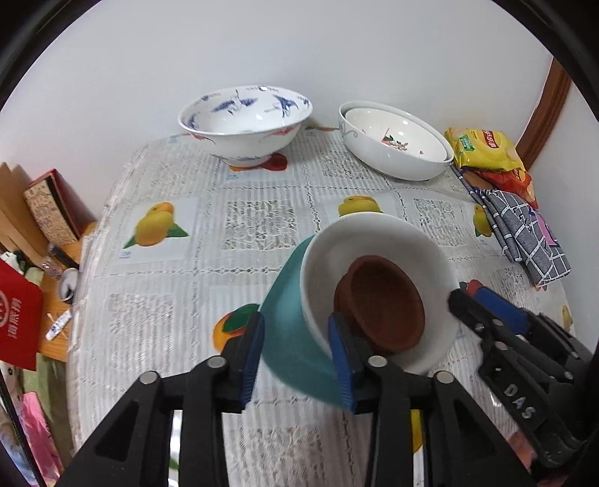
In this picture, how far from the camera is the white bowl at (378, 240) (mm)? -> The camera is 172 millimetres from the white bowl at (378, 240).
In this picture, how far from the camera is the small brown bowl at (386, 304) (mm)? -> The camera is 150 millimetres from the small brown bowl at (386, 304).
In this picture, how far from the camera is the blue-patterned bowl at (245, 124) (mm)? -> The camera is 323 millimetres from the blue-patterned bowl at (245, 124).
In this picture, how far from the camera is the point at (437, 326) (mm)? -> The camera is 140 millimetres from the point at (437, 326).
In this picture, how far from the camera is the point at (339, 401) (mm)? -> The camera is 131 millimetres from the point at (339, 401).
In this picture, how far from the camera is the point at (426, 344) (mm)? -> The camera is 135 millimetres from the point at (426, 344).
